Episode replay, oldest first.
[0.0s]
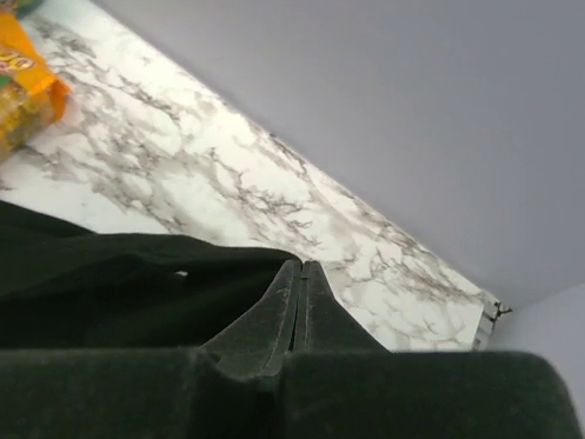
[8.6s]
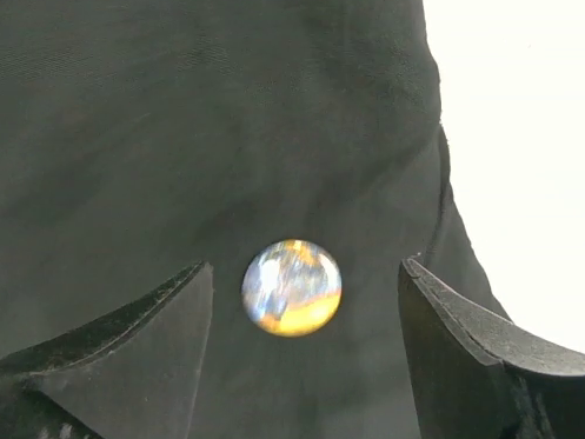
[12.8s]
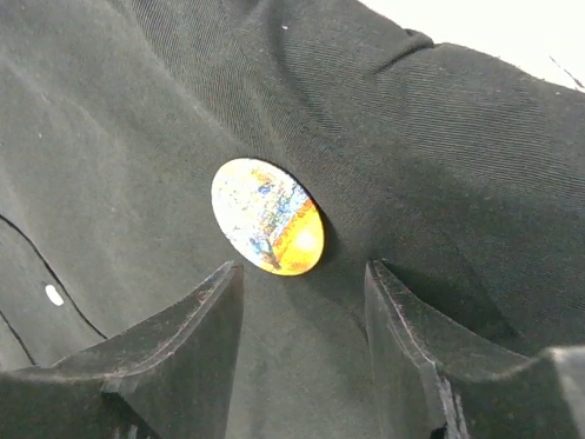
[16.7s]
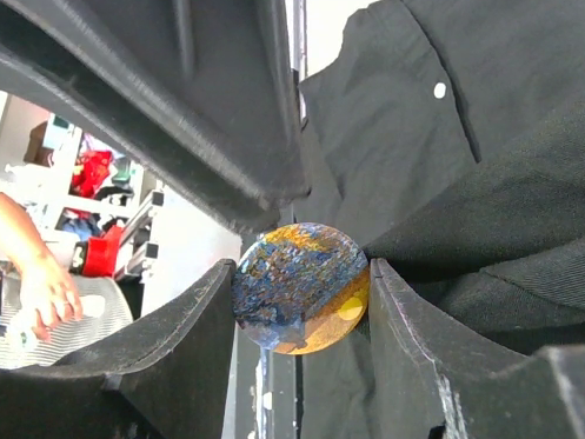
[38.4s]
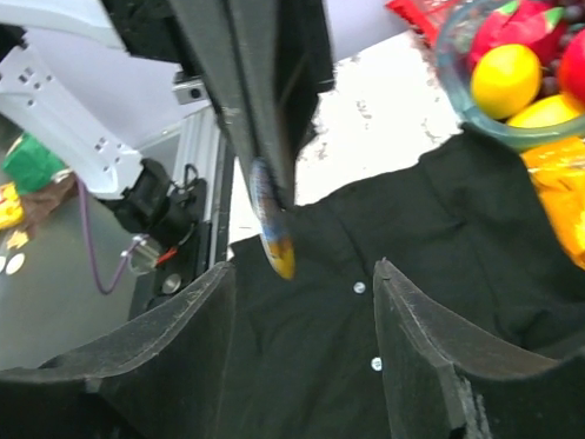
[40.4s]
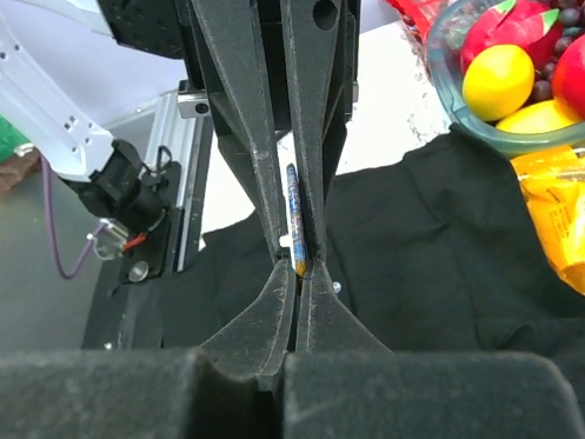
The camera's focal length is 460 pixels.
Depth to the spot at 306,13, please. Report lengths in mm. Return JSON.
{"result_mm": 144}

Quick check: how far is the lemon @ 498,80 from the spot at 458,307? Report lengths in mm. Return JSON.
{"result_mm": 220}

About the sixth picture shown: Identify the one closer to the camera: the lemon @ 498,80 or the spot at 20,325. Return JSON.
{"result": "lemon @ 498,80"}

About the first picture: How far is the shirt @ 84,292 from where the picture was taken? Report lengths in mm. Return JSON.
{"result_mm": 427}

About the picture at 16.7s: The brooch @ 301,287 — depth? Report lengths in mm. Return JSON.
{"result_mm": 138}

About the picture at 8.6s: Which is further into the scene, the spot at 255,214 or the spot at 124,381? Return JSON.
{"result": "spot at 255,214"}

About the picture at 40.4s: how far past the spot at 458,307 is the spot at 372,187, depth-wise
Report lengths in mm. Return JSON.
{"result_mm": 118}

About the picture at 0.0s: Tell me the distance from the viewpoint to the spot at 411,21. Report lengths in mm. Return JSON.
{"result_mm": 468}

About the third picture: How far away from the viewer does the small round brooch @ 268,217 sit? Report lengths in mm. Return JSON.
{"result_mm": 158}

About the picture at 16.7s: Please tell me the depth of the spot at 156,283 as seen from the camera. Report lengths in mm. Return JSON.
{"result_mm": 904}

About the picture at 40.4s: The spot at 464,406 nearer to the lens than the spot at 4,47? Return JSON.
{"result": true}

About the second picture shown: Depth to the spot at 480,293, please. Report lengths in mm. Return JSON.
{"result_mm": 255}

